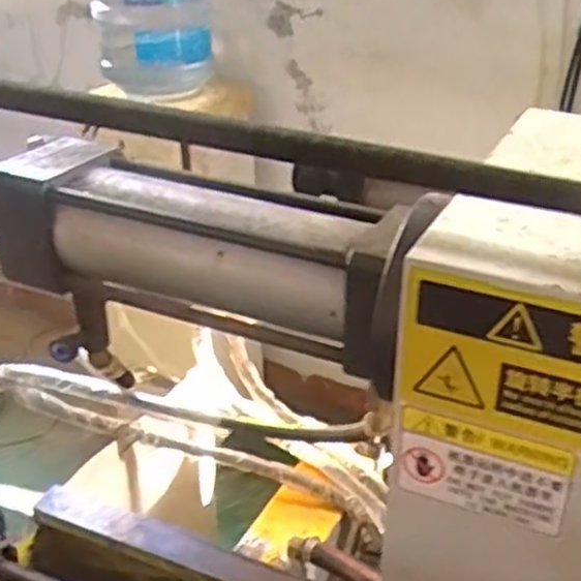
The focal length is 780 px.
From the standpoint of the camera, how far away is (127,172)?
671mm

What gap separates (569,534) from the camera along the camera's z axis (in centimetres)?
49.2

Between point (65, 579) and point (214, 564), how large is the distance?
0.222 metres

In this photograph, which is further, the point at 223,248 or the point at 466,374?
the point at 223,248

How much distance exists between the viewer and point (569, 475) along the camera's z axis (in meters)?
0.466

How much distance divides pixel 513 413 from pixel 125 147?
0.410 meters

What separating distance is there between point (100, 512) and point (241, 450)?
0.284m

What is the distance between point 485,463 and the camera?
495mm

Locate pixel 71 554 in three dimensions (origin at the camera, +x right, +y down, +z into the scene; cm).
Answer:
(-31.3, 38.4, 117.9)

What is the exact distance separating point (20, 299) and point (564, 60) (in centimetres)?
171.8

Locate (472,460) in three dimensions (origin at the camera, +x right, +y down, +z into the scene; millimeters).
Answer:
(119, 111, 499)

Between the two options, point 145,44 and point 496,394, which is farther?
point 145,44

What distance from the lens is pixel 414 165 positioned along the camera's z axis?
1.601 feet

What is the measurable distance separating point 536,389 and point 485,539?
0.442ft

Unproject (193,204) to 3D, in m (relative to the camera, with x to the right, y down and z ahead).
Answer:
(-0.073, -0.067, 0.620)

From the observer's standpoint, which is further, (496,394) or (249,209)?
(249,209)

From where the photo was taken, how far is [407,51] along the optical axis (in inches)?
67.07

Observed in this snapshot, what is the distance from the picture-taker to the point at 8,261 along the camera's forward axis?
0.682 m

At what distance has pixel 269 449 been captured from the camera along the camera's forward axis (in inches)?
56.01

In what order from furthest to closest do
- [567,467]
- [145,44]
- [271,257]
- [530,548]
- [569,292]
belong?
[145,44]
[271,257]
[530,548]
[567,467]
[569,292]

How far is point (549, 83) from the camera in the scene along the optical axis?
4.955ft

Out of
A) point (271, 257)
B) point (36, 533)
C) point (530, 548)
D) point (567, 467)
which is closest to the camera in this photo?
point (567, 467)

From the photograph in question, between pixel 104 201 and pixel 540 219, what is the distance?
0.330 metres
